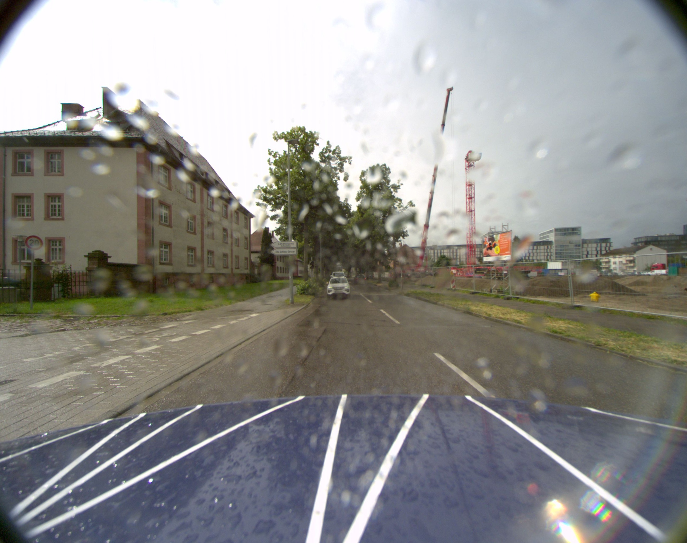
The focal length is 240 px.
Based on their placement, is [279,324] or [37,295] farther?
[37,295]

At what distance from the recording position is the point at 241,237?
36.9 meters

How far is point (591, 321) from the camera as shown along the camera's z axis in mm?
7764

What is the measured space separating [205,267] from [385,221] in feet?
73.2

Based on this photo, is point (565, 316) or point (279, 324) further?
point (565, 316)

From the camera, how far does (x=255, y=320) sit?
8.92 m

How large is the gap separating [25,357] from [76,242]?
19.3 m

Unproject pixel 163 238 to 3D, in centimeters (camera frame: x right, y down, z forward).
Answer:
(-1521, -298, 2028)

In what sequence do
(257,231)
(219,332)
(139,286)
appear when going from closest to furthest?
1. (219,332)
2. (139,286)
3. (257,231)

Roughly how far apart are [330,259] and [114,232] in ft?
159

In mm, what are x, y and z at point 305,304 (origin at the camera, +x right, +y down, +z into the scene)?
(-2194, 1688, 13625)

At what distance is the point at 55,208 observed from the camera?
18458mm

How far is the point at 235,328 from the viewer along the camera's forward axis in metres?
7.54

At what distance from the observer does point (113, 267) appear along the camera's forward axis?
610 inches

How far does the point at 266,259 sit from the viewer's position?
178ft

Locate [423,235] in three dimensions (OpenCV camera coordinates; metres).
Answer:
(25.22, -12.17, 76.91)

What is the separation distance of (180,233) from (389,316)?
22092mm

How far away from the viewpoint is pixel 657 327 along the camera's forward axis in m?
6.79

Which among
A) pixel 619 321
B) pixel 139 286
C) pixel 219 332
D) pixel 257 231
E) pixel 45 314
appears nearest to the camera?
pixel 219 332

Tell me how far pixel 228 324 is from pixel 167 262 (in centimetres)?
1739

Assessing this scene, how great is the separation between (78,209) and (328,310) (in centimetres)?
2134

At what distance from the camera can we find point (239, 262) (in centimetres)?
3611
